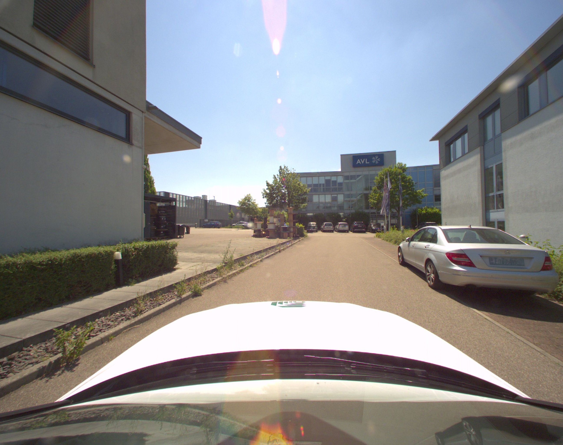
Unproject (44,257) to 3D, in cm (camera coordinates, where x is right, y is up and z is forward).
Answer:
(-387, -57, 338)

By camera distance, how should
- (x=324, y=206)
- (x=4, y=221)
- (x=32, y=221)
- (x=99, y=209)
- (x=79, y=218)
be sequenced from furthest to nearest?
1. (x=324, y=206)
2. (x=99, y=209)
3. (x=79, y=218)
4. (x=32, y=221)
5. (x=4, y=221)

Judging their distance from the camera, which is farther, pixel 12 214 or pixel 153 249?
pixel 153 249

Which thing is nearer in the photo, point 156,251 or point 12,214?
point 12,214

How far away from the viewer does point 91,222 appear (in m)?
5.09

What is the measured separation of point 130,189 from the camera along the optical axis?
6.09 m

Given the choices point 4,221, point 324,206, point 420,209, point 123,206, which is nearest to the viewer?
point 4,221

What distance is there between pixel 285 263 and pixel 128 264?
16.7 ft

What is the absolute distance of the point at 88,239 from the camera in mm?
5018

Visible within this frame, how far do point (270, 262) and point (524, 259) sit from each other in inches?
266

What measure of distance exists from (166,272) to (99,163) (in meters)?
3.18

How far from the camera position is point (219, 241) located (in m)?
16.5

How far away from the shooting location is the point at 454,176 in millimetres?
16474

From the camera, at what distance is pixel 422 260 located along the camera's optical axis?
5.56 meters

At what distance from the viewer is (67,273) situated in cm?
363

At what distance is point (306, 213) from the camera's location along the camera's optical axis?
4191 cm

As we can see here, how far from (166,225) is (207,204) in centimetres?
5425

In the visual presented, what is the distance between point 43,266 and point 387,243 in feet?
51.9

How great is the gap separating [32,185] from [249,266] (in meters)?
5.39

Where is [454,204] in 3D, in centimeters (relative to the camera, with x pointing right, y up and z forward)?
(1327, 133, 1650)

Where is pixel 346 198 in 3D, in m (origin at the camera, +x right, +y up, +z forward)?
(11.92, 4.38, 41.23)

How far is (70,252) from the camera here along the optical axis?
395 centimetres

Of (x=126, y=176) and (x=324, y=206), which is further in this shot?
(x=324, y=206)
